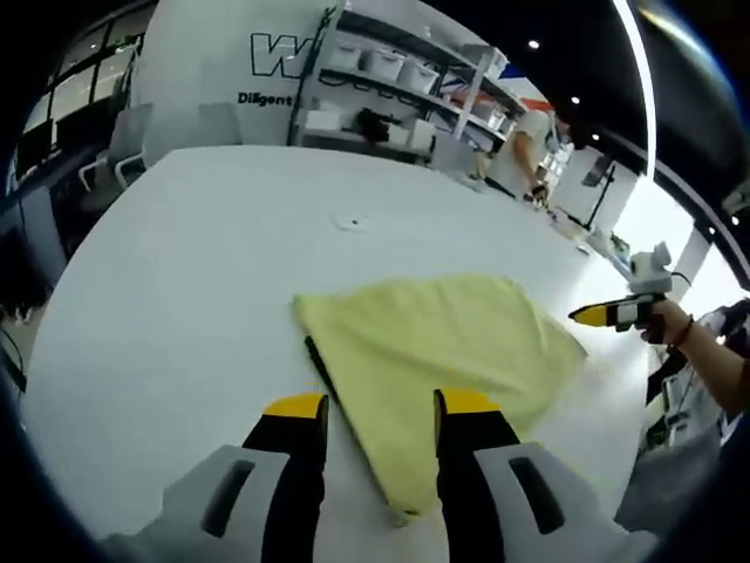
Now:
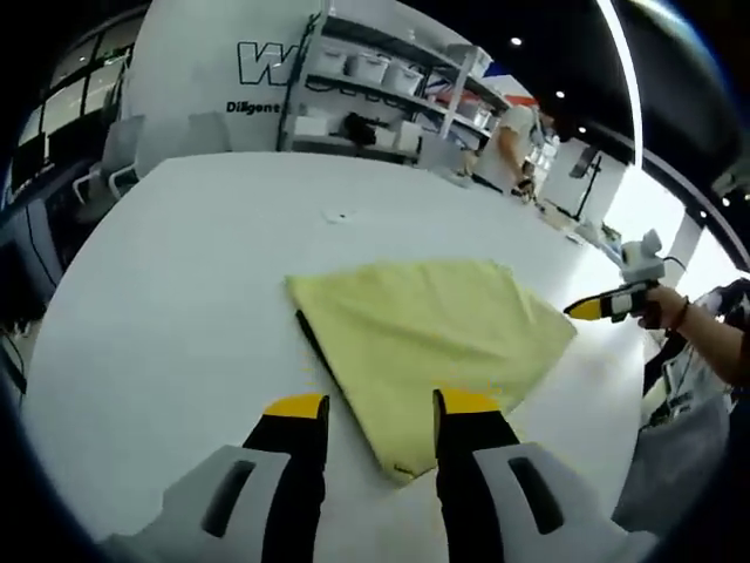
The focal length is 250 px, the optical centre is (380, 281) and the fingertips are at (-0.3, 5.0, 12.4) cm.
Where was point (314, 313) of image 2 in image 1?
[324, 338]
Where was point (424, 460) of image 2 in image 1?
[430, 500]
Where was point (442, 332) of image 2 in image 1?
[456, 363]
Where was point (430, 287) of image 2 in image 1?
[445, 307]
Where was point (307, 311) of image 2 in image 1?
[316, 336]
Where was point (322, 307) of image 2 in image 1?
[333, 331]
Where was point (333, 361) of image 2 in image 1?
[342, 393]
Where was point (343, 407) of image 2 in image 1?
[353, 447]
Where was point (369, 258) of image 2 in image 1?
[382, 272]
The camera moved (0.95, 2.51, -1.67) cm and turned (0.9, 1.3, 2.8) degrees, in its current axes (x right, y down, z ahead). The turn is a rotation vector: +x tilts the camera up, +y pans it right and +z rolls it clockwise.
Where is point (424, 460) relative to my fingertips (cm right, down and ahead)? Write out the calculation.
Same point in image 1: (430, 500)
Lens distortion: too large to triangulate
Depth by eye ~ 13.6 cm
Right of the camera ~ 3.0 cm
Down from the camera ~ 12.2 cm
From the fingertips = (right, down, depth) - fingertips = (3.0, 12.2, 13.6) - (-0.3, 5.0, 12.4) = (3.3, 7.2, 1.2) cm
Between the fingers? no
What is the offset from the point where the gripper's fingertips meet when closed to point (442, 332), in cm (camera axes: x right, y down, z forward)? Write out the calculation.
Same point in image 1: (456, 363)
Lens distortion: too large to triangulate
Depth by eye ~ 24.7 cm
Right of the camera ~ 6.3 cm
Down from the camera ~ 5.2 cm
From the fingertips = (right, down, depth) - fingertips = (6.3, 5.2, 24.7) - (-0.3, 5.0, 12.4) = (6.6, 0.2, 12.3) cm
Between the fingers? no
